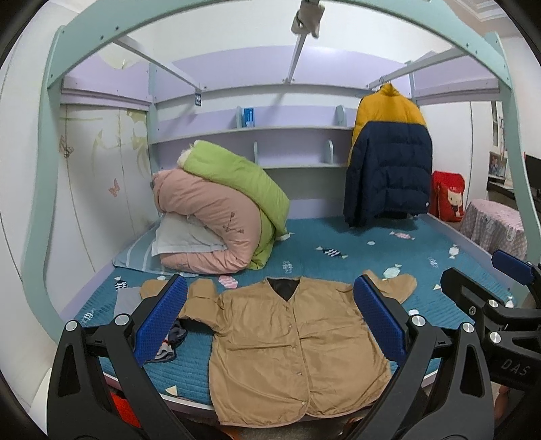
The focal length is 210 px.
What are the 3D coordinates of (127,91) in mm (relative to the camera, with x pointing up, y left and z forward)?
(868, 950, 952)

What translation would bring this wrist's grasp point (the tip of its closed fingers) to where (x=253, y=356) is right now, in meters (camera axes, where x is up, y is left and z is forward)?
(-0.370, 0.044, 0.392)

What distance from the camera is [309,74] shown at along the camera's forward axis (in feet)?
4.100

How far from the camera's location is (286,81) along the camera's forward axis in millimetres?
1253

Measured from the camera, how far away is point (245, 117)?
131.2 centimetres

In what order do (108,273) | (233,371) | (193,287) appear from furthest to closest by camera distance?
1. (108,273)
2. (193,287)
3. (233,371)

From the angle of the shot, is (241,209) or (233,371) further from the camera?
(241,209)

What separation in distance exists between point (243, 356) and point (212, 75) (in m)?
1.703

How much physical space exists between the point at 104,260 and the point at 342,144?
173.6 cm

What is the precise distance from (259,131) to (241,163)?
0.454 m

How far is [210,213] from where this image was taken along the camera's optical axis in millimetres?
896

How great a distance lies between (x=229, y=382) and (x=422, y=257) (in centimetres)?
110.7

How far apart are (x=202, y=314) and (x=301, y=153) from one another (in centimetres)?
122.3

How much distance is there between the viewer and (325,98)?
1.322 metres

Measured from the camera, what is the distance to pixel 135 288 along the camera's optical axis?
0.636m

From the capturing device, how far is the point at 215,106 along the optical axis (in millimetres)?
1340

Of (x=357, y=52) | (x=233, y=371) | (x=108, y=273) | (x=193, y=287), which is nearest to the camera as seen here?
(x=233, y=371)

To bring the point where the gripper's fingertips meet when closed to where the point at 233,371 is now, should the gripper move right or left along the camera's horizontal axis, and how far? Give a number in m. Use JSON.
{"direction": "left", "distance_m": 0.098}

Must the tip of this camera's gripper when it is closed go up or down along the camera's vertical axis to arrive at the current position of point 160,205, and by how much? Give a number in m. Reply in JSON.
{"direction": "up", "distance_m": 0.110}

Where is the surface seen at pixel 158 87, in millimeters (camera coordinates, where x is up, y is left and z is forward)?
(1052, 874, 1229)

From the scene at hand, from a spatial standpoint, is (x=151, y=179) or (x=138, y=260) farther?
(x=151, y=179)

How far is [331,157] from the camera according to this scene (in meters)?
1.353

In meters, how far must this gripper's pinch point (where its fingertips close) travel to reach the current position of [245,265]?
0.813

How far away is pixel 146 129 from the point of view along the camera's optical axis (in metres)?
1.269

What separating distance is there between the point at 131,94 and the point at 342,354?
1.788 m

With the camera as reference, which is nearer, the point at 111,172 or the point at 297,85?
the point at 111,172

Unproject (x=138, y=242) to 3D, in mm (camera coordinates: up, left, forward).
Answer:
(-132, 759, 1039)
